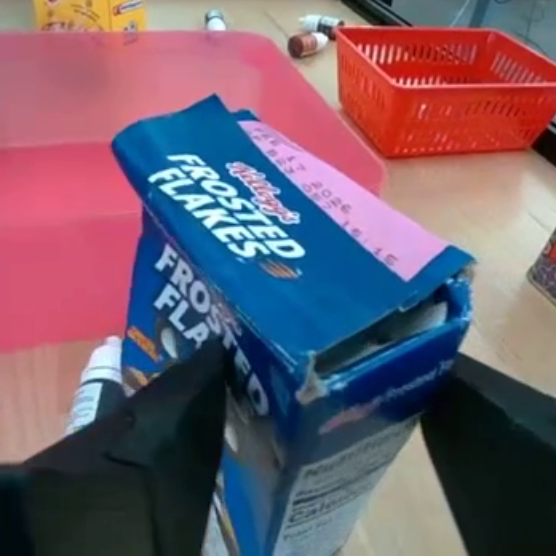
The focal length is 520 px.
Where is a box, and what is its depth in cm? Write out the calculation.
Position in the image: (79, 5)
Opposite edges: (35, 6), (144, 6)
Size in pixels = 144 − 35 = 109 px
Real size ≈ 8.1 cm
Distance from the camera = focal length × real size / size in pixels = 520 × 8.1 / 109 = 38.6 cm
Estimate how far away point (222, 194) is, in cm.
9.5
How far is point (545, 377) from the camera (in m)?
0.230
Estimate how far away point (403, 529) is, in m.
0.175
